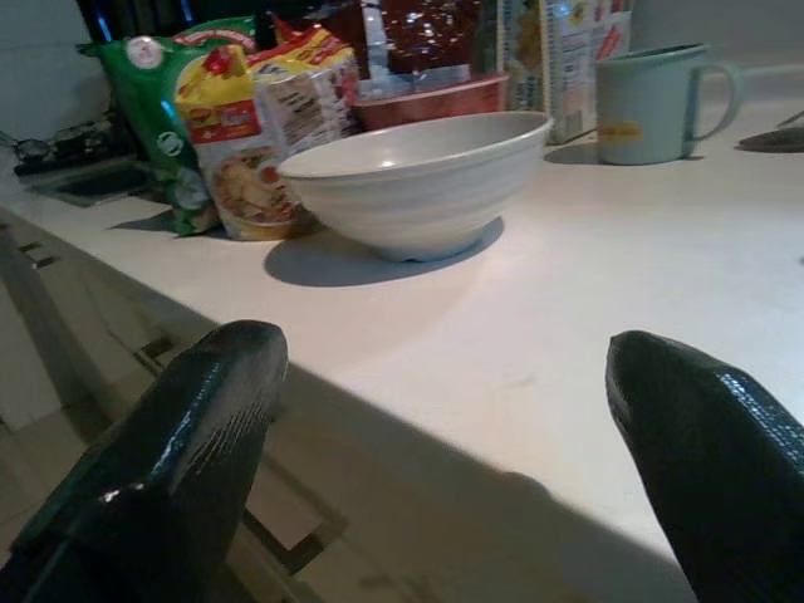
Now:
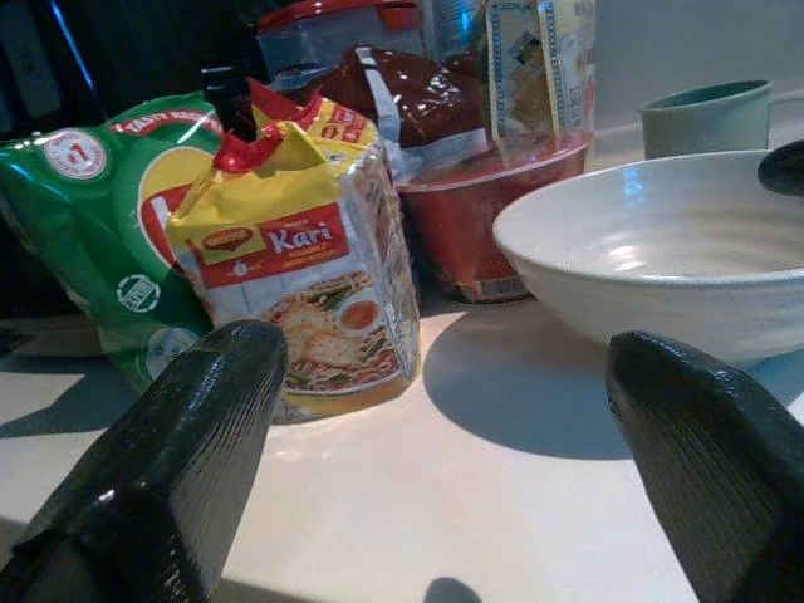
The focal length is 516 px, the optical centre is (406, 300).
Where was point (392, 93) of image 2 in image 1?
[385, 28]
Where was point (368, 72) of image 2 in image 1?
[367, 10]
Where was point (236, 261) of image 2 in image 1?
[205, 129]
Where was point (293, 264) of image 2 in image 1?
[232, 135]
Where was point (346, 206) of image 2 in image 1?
[260, 103]
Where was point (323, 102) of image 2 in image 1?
[319, 31]
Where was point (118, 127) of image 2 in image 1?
[179, 38]
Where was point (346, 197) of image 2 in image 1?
[259, 97]
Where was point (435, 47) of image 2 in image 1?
out of view
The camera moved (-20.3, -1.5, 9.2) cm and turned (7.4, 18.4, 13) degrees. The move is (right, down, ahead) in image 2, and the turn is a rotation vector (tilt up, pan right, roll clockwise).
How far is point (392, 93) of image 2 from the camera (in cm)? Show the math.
In image 1: (385, 28)
Lens distortion: small
Corrected for the turn = (385, 28) rotated by (-7.4, -18.4, -13) degrees = (161, 120)
Disparity in x = 161 - 392 = -231 px
Pixels from centre = 161 - 406 = -245 px
Depth = (focal length * move right - pixels from centre * move ahead) / disparity = (516 * (-20.3) - (-245) * 9.2) / (-231) = (-10474.8 - (-2254)) / (-231) = -8220.8 / (-231) = 35.6 cm
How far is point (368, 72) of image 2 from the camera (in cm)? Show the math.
In image 1: (367, 10)
Lens distortion: small
Corrected for the turn = (367, 10) rotated by (-7.4, -18.4, -13) degrees = (138, 104)
Disparity in x = 138 - 368 = -230 px
Pixels from centre = 138 - 406 = -268 px
Depth = (focal length * move right - pixels from centre * move ahead) / disparity = (516 * (-20.3) - (-268) * 9.2) / (-230) = (-10474.8 - (-2465.6)) / (-230) = -8009.2 / (-230) = 34.8 cm
